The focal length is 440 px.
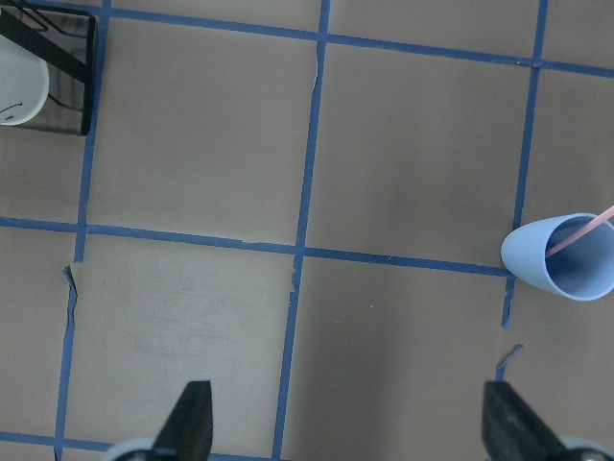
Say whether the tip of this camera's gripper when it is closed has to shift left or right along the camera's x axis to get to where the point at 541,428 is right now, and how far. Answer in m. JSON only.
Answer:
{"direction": "right", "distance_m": 0.048}

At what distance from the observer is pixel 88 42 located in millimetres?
480

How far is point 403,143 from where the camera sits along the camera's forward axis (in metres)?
0.50

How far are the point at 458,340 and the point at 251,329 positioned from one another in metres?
0.23

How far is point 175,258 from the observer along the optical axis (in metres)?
0.49

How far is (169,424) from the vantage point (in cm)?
11.7

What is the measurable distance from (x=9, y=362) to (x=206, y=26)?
1.412 feet

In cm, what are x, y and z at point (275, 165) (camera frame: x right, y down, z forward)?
(-3.8, -7.4, 49.5)

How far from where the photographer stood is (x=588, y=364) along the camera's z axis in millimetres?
505

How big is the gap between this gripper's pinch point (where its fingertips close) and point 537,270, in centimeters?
31.6

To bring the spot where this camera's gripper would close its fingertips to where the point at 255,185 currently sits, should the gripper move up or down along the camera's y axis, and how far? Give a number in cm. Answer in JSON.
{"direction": "up", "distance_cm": 10.9}

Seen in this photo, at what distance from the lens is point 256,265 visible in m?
0.49

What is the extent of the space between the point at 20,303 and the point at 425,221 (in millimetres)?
458

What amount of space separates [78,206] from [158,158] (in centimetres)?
10.2

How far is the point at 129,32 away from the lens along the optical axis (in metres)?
0.49

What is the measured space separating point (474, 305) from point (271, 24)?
0.39 m

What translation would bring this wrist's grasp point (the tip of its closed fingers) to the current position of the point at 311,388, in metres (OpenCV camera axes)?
(-0.011, 0.117, 0.338)

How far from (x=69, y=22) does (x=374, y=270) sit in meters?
0.43

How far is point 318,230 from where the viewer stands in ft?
1.63

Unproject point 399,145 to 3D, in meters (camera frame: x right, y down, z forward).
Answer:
(0.101, -0.097, 0.498)

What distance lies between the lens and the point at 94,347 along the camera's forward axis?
49.1 centimetres

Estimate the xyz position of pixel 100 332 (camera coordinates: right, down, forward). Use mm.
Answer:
(-231, 111, 491)
